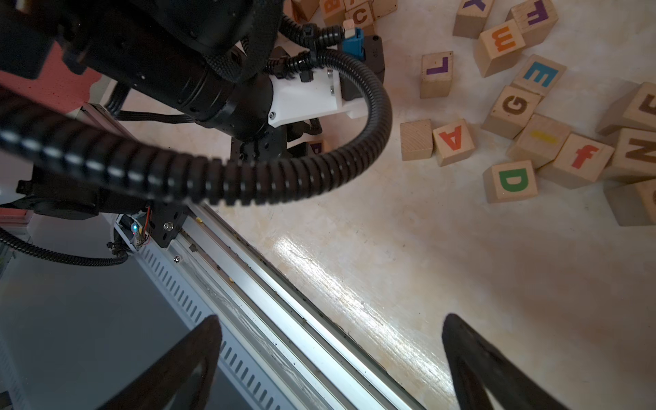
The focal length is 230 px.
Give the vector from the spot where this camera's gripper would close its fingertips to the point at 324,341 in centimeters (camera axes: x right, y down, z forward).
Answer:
(-0.6, 10.0, 16.6)

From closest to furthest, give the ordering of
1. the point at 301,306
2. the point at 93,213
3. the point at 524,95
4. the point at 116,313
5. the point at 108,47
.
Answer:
the point at 108,47
the point at 524,95
the point at 301,306
the point at 93,213
the point at 116,313

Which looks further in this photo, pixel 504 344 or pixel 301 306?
pixel 301 306

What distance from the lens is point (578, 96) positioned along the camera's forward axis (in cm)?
21.4

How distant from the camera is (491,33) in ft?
0.720

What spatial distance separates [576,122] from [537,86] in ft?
0.179

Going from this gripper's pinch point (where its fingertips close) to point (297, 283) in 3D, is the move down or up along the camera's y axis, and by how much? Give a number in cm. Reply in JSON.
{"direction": "down", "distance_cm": 4.5}

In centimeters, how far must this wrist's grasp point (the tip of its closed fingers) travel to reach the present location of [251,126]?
15.1

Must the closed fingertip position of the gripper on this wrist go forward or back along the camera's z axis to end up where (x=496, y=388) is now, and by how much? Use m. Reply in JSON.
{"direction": "back", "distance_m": 0.032}

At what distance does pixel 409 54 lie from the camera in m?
0.275

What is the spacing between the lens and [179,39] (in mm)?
123

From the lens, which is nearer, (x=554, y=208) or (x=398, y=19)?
(x=554, y=208)

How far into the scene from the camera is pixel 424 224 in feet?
0.793

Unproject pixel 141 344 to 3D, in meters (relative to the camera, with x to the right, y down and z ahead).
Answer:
(-0.287, 0.207, 0.350)

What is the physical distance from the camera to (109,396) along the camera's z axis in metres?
0.355

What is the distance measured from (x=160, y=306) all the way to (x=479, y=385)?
0.418m

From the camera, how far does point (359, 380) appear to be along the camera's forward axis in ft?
0.793

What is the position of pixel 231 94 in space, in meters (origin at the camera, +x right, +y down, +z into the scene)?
(-0.067, -0.067, 0.158)

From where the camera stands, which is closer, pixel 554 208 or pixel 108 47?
pixel 108 47

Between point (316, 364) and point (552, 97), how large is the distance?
35.2 centimetres

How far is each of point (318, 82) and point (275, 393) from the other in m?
0.313

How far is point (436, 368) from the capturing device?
22.0 centimetres

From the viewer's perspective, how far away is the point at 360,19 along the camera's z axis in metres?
0.270

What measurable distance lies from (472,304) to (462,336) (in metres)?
0.171

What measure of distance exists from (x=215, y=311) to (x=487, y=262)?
33.1 cm

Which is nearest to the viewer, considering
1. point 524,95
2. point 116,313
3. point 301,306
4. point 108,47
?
point 108,47

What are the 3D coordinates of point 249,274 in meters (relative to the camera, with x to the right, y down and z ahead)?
(-0.106, 0.094, 0.307)
